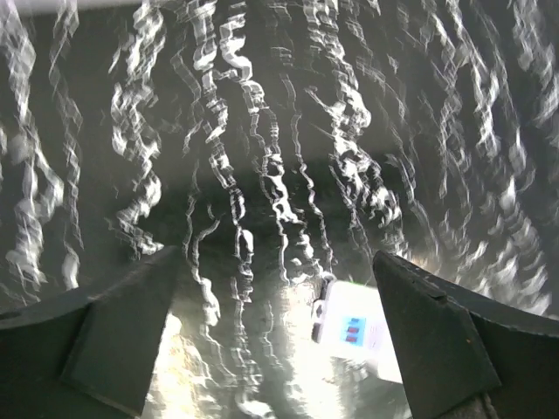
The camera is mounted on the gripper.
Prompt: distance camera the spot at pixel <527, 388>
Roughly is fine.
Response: I'd estimate 6cm.

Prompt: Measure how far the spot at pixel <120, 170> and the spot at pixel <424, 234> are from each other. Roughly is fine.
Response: That's roughly 39cm.

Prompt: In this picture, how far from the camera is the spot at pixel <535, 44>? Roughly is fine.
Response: About 53cm from the camera.

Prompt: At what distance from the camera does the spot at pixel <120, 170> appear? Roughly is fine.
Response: Depth: 40cm.

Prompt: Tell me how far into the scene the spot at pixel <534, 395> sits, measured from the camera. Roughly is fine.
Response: Looks like 6cm.

